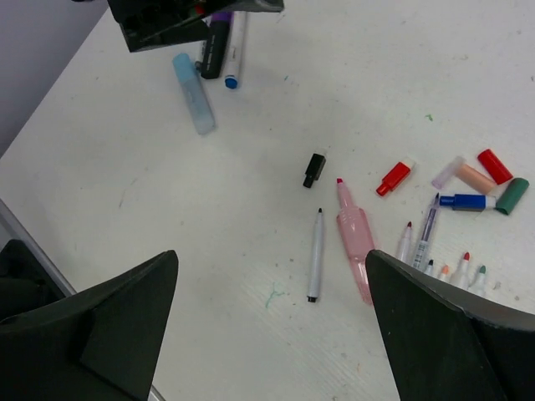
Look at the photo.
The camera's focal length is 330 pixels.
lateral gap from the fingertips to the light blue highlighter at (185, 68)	Left 10.9 centimetres.
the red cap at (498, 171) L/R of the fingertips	Right.
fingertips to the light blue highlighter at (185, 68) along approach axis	30.5 centimetres.
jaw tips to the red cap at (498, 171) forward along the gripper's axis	11.2 centimetres.
